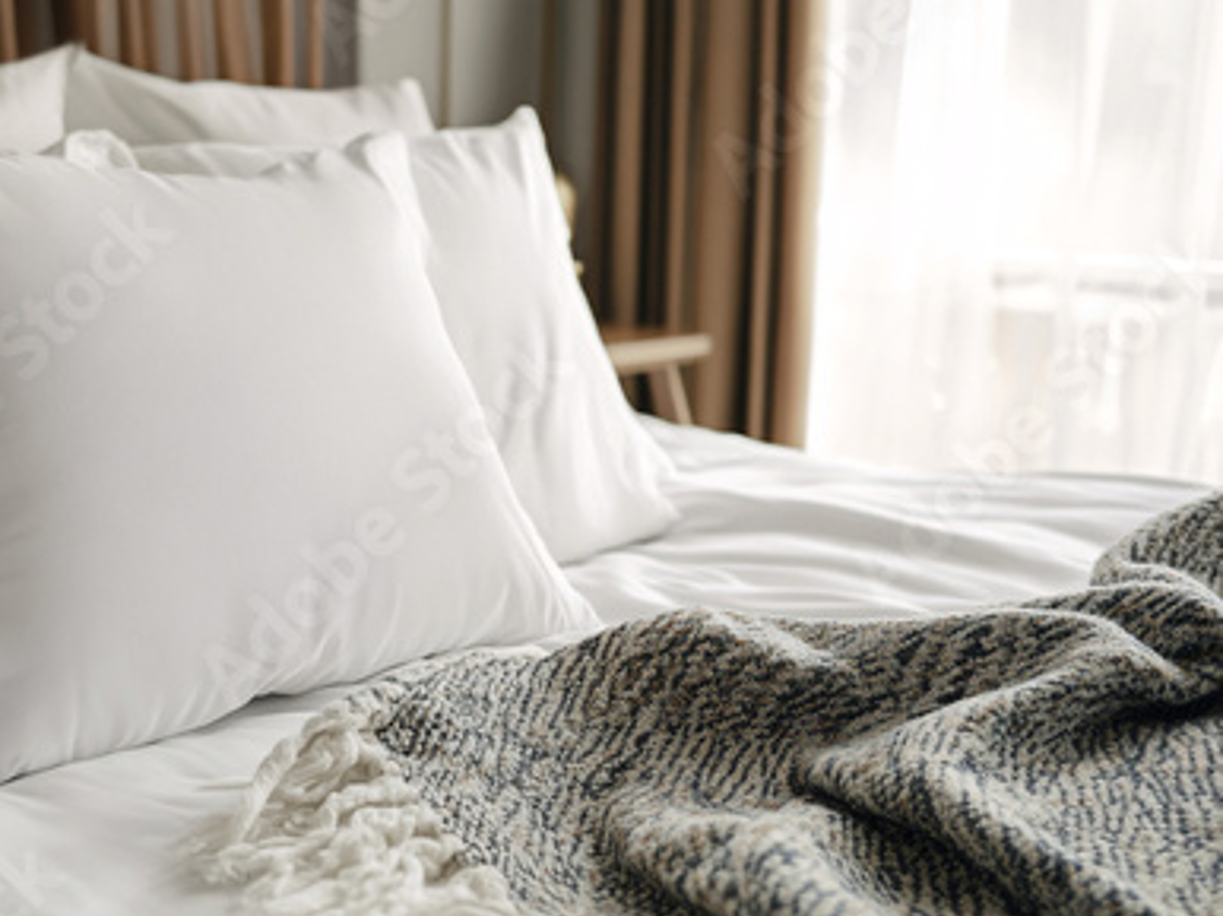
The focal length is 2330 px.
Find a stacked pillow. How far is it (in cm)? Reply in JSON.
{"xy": [514, 324], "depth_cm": 171.2}
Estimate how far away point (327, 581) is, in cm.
138.6
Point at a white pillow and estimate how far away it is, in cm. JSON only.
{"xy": [153, 432], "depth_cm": 132.2}
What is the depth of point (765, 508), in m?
1.823
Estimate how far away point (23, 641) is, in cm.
129.3
